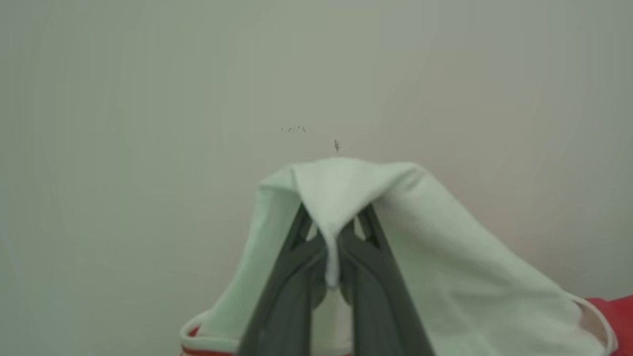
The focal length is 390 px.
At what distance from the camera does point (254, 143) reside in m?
0.286

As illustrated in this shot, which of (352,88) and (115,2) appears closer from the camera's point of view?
(115,2)

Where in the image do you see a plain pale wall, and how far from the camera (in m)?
(138, 37), 0.240 m

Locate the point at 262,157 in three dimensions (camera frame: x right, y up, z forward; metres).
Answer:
(-0.041, 0.016, 0.291)

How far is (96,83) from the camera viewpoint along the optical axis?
0.238 metres

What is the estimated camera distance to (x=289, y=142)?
0.296 m

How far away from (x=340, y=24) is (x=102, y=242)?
0.755 ft

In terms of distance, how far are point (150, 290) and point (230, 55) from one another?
0.181 meters

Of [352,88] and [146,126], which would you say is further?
[352,88]

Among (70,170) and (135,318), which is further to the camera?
(135,318)

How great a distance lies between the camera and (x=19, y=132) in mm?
229

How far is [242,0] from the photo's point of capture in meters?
0.255

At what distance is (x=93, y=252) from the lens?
0.262m

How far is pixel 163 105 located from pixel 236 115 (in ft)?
0.160

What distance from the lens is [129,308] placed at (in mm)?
282

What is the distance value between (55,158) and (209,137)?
9.5 centimetres

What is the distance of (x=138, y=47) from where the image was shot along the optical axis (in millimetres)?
241

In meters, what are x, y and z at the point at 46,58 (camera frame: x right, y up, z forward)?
(-0.160, 0.071, 0.225)
